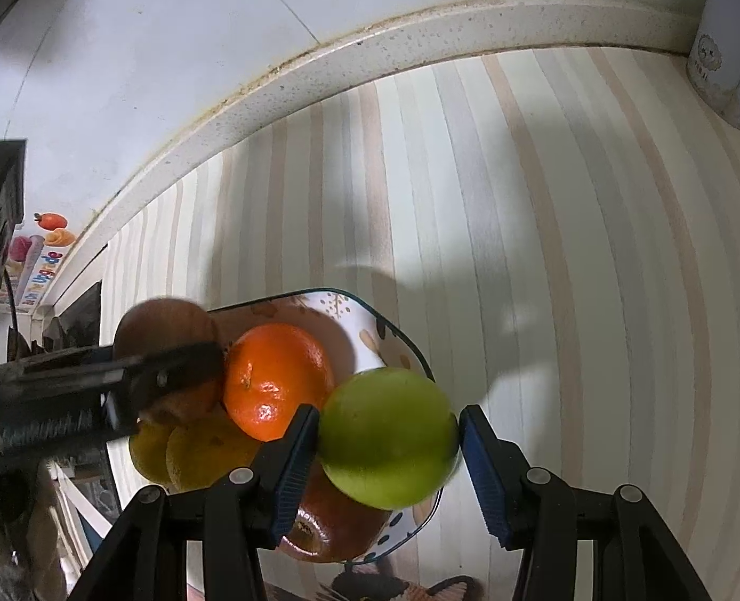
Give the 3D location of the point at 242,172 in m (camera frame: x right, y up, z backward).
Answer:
(-0.113, 0.115, -0.262)

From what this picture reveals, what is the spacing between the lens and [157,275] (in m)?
0.300

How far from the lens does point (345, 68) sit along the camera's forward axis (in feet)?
0.681

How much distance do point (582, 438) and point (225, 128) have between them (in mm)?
355

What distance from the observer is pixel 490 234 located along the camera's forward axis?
16.9 cm

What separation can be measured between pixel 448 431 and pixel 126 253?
1.471 feet

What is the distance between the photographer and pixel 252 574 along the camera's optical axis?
41mm

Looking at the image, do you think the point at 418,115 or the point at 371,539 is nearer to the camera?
the point at 371,539

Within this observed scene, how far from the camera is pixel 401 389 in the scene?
0.099 meters

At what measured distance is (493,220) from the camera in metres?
0.170

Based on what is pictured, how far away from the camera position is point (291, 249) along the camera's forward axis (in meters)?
0.223

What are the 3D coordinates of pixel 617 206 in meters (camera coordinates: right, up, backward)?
(0.136, 0.056, -0.141)

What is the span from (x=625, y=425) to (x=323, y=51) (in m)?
0.308

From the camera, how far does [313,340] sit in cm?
16.6

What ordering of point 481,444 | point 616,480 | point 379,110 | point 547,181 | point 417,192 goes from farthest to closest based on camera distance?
point 379,110, point 417,192, point 547,181, point 616,480, point 481,444

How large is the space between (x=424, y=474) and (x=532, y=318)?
0.104 m

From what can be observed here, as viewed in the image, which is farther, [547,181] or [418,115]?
[418,115]

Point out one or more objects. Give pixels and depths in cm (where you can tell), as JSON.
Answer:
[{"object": "pale canister", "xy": [732, 57]}, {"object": "green apple", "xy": [388, 438], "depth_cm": 8.9}, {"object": "striped tablecloth", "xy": [551, 233], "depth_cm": 15.6}, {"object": "red apple", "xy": [332, 526], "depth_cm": 11.4}, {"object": "speckled counter ledge", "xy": [337, 57], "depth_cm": 19.6}]
